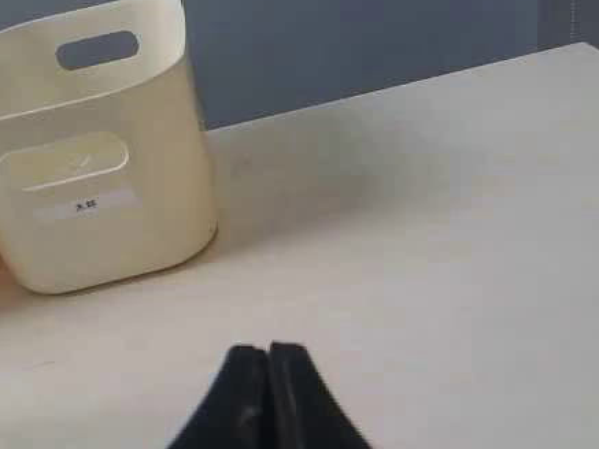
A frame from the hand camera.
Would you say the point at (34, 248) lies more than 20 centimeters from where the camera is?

yes

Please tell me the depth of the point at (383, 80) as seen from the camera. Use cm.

99.7 centimeters

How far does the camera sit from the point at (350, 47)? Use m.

0.961 meters

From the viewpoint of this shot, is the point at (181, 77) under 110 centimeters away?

yes

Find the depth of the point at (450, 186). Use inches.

20.1 inches

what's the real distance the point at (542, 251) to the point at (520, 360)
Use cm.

9.6 centimeters

